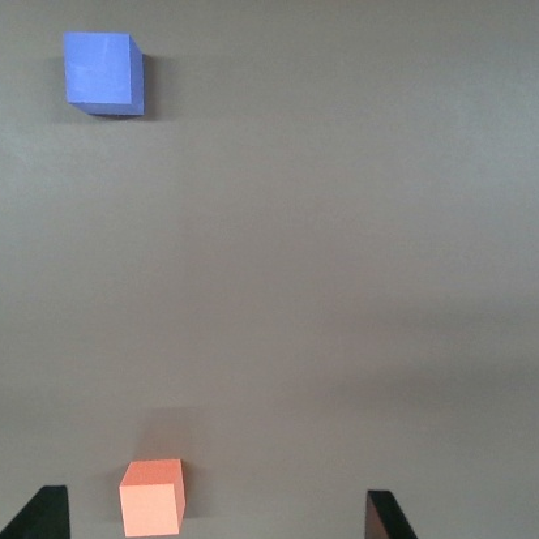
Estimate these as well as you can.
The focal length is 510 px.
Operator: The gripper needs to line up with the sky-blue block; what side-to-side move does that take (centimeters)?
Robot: 12.4 centimetres left
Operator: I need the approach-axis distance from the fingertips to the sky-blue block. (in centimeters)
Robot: 32.1 centimetres
